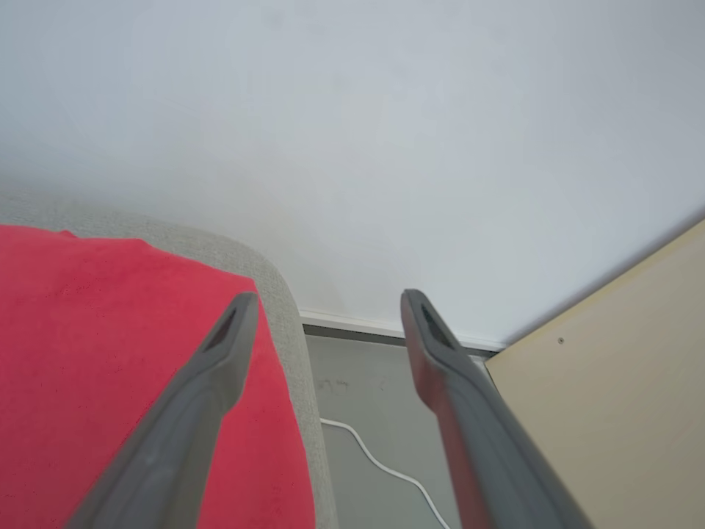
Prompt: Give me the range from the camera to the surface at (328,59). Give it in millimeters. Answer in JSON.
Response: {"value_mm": 362}

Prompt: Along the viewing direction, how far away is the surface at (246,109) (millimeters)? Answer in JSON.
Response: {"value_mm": 388}

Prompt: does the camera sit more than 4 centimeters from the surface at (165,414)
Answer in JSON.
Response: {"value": true}

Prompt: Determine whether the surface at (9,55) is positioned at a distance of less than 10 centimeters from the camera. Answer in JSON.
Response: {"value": false}

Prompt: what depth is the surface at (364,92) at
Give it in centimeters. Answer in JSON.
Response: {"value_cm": 38.9}

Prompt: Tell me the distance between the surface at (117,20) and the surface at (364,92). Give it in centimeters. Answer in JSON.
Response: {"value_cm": 23.8}

